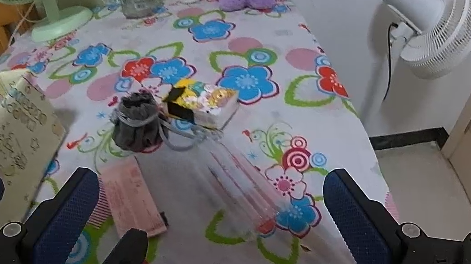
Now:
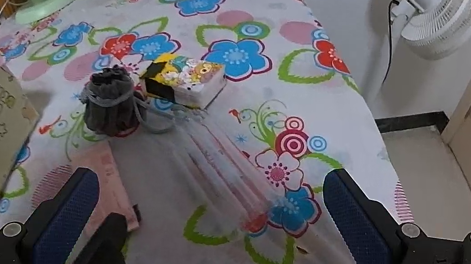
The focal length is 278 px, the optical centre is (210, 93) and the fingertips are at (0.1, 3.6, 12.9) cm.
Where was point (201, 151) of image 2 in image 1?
[220, 166]
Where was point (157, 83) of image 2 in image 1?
[178, 106]
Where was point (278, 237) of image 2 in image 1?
[285, 238]
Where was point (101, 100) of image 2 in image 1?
[131, 121]
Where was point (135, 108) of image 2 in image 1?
[160, 128]
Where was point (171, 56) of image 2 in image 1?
[189, 81]
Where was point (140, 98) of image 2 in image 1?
[163, 119]
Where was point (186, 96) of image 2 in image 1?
[204, 118]
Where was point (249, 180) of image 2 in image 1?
[261, 190]
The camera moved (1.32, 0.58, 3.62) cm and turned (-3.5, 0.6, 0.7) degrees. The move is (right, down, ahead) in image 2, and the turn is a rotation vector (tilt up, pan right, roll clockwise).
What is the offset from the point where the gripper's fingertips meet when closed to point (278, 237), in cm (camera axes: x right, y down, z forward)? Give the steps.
Match in image 1: (285, 238)
Lens distortion: too large to triangulate
Depth ≈ 16.0 cm
Right of the camera ≈ 4.5 cm
Down from the camera ≈ 9.5 cm
Offset = (right, down, depth) - fingertips = (4.5, 9.5, 16.0) - (0.1, 3.6, 12.9) = (4.4, 5.9, 3.1) cm
Would closing now pinch that exact spot? no
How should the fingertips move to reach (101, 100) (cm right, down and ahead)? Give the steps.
Match in image 1: (131, 121)
Lens distortion: too large to triangulate
Depth ≈ 21.5 cm
Right of the camera ≈ -8.9 cm
Down from the camera ≈ 0.6 cm
Offset = (right, down, depth) - fingertips = (-8.9, 0.6, 21.5) - (0.1, 3.6, 12.9) = (-9.0, -3.0, 8.6) cm
Would closing now pinch that exact spot? no
